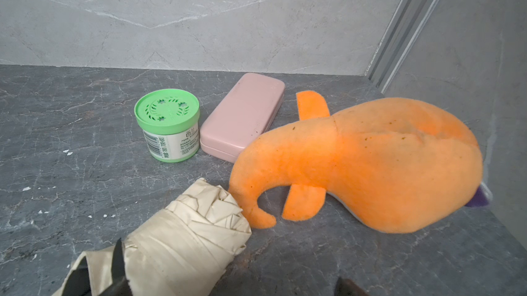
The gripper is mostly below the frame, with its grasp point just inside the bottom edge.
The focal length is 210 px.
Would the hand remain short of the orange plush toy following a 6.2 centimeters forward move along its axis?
Yes

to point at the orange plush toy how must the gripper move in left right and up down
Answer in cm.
Right 11.6 centimeters and up 2.7 centimeters

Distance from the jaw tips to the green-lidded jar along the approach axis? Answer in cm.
15.7 centimeters

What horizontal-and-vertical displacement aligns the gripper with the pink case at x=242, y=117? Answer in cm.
Right 0.4 centimeters and up 2.9 centimeters

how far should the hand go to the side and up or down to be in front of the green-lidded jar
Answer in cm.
Left 7.4 centimeters and up 4.2 centimeters

